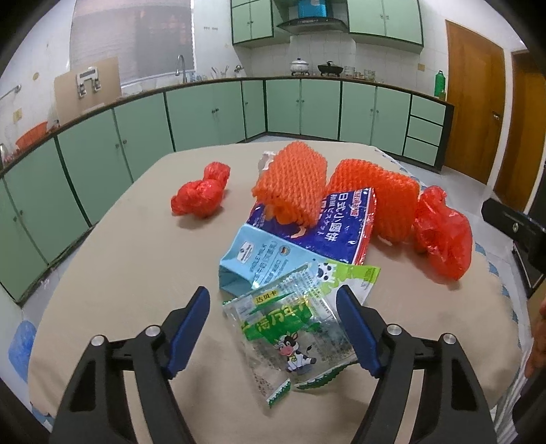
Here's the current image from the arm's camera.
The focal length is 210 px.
> Figure out the depth difference between point 440,176 and the closer point 279,162
(in centimeters)
around 134.5cm
> What is the depth value of point 305,122 (centimeters)?
around 208.7cm
> Please tell me the depth of point 369,349 as seen from the camera. (in centimeters)
around 6.4cm
> Can you tell how far point 394,212 is from the camera (centimeters)?
around 17.5cm
